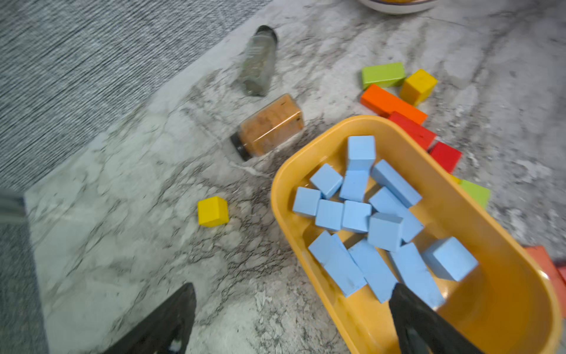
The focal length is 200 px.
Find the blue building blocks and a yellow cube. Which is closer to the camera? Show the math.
Blue building blocks: pixel (367, 214), depth ≈ 22.6 cm
Yellow cube: pixel (212, 211), depth ≈ 25.9 cm
Depths: 22.6 < 25.9
Closer: blue building blocks
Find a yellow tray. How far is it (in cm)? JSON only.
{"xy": [504, 306], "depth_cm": 18.1}
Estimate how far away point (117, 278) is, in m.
0.283
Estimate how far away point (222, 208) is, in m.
0.272
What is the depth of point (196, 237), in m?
0.283
